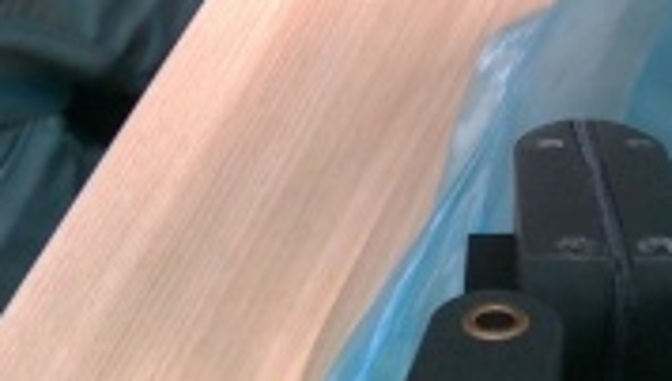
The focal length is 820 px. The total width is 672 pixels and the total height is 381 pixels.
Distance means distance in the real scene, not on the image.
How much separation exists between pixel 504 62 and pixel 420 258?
0.260 feet

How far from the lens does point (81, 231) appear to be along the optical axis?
289 millimetres

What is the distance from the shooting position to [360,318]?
291mm

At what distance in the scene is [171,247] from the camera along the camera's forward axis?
0.953ft

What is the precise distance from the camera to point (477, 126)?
298 millimetres

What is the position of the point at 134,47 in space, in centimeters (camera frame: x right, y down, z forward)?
(-9.8, -7.3, 43.7)

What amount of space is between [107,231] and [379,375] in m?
0.101

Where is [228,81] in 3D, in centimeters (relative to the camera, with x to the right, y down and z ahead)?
(-3.6, -3.9, 29.9)

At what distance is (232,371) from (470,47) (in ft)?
0.466

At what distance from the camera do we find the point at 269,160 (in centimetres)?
29.6

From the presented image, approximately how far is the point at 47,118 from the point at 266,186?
18.7 cm

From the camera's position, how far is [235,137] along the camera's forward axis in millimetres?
297

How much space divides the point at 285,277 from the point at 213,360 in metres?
0.034

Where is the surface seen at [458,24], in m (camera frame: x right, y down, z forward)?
(0.047, -0.063, 0.308)

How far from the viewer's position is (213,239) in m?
0.292

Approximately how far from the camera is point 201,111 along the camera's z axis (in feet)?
0.976

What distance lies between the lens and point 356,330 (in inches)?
11.43

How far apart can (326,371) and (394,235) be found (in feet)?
0.168
